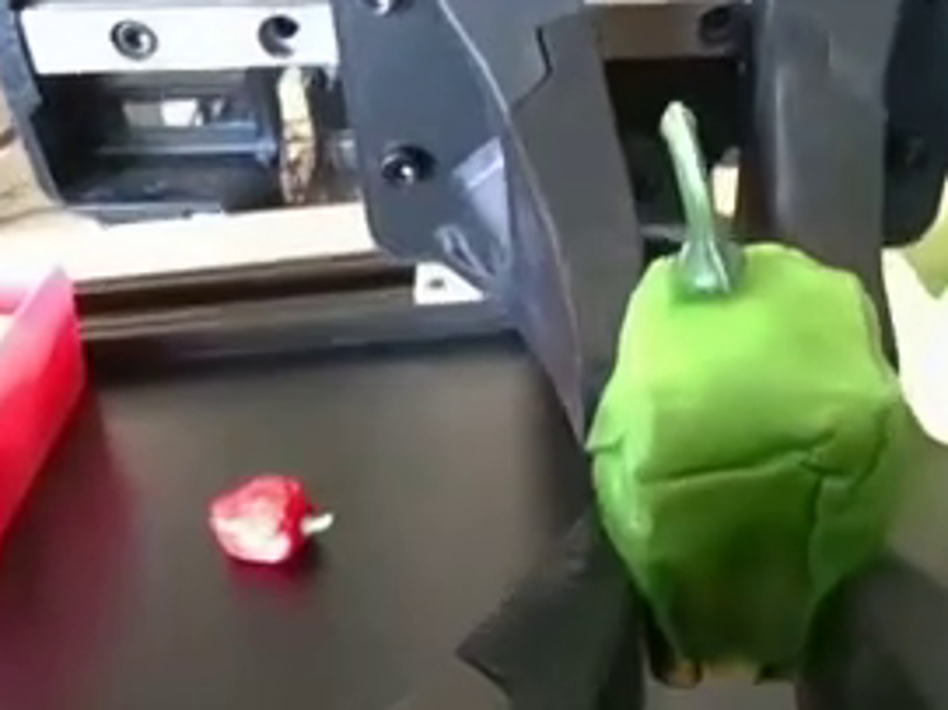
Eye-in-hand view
Question: Would it be correct to say the green pepper at <746, 431> sits farther from the lens than the red pepper at <267, 519>?
(1) yes
(2) no
Answer: 2

Question: On the horizontal interval spanning the centers of the green pepper at <746, 431> and the red pepper at <267, 519>, which end, right or left, is the red pepper at <267, 519> at?
(1) right
(2) left
Answer: 2

Question: If a plate must go to the right of both the green pepper at <746, 431> and the red pepper at <267, 519> in the image, which one must it go beside, the green pepper at <746, 431> or the red pepper at <267, 519>?
(1) the red pepper
(2) the green pepper
Answer: 2

